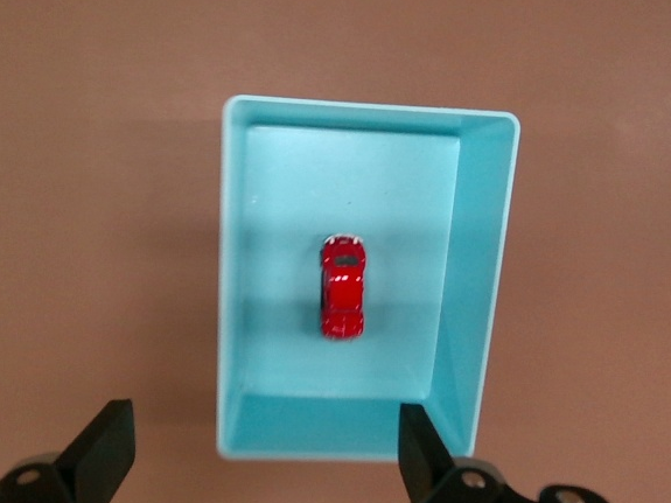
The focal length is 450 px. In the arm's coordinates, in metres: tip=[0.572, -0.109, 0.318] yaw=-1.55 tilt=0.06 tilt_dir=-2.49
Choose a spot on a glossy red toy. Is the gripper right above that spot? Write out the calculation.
Glossy red toy: pixel (342, 255)
Going straight down, the gripper lands at: (277, 257)
Error right in the image ≈ 0.065 m
Error up in the image ≈ 0.008 m
Image right, in the arm's axes = (cos(yaw), sin(yaw)) = (cos(-1.55), sin(-1.55)) = (0.021, -1.000)
Image up, in the arm's axes = (-sin(yaw), cos(yaw)) = (1.000, 0.021)
Move = error right · image right + error up · image up = 0.065 · (0.021, -1.000) + 0.008 · (1.000, 0.021) = (0.009, -0.065) m
Goal = tip + move = (0.572, -0.109) + (0.009, -0.065) = (0.581, -0.174) m
Length of the move = √(0.009² + (-0.065)²) = 0.066 m
Lined up (within 0.02 m)? 0.066 ≥ 0.02, so no
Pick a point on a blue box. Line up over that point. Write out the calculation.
Blue box: pixel (416, 179)
Going straight down, the gripper lands at: (277, 257)
Error right in the image ≈ 0.147 m
Error up in the image ≈ 0.082 m
Image right, in the arm's axes = (cos(yaw), sin(yaw)) = (cos(-1.55), sin(-1.55)) = (0.021, -1.000)
Image up, in the arm's axes = (-sin(yaw), cos(yaw)) = (1.000, 0.021)
Move = error right · image right + error up · image up = 0.147 · (0.021, -1.000) + 0.082 · (1.000, 0.021) = (0.085, -0.145) m
Goal = tip + move = (0.572, -0.109) + (0.085, -0.145) = (0.657, -0.254) m
Length of the move = √(0.085² + (-0.145)²) = 0.168 m
Lined up before moving (within 0.02 m)? 0.168 ≥ 0.02, so no
